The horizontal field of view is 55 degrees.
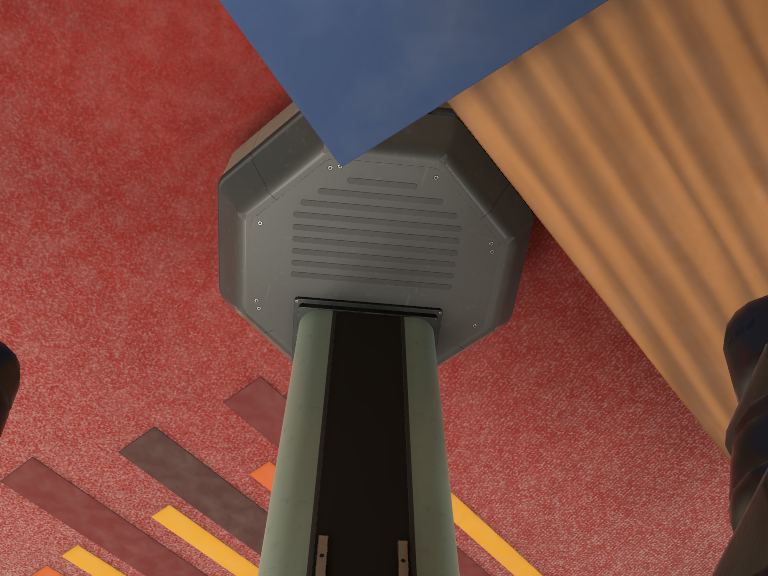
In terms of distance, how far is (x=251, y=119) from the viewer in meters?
1.332

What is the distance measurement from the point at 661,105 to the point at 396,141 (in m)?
0.669

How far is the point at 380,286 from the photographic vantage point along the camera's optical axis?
1.236 metres

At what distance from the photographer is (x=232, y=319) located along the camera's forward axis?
1563 mm

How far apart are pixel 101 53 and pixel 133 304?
1.698 ft

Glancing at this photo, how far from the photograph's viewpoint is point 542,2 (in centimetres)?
40.4

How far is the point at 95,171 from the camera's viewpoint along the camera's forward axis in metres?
1.385

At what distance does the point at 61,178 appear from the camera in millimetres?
1392

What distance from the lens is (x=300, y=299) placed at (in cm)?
124.0

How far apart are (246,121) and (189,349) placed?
541 mm

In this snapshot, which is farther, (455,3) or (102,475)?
(102,475)

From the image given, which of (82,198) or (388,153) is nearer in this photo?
(388,153)

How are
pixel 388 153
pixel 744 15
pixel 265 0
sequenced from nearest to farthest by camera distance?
pixel 265 0 < pixel 744 15 < pixel 388 153

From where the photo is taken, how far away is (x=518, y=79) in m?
0.477

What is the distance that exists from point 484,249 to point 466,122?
717 millimetres

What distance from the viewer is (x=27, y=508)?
1.868 metres

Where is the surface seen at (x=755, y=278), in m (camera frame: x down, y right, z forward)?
(-0.007, 0.281, 0.557)

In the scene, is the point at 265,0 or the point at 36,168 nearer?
the point at 265,0

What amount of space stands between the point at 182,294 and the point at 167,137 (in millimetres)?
341

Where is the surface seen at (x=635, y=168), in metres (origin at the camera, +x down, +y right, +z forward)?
(-0.083, 0.174, 0.510)

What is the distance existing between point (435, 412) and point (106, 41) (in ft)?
2.744

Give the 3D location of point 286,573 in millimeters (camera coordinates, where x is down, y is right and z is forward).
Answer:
(308, -105, 797)

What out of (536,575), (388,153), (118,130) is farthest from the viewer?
(536,575)
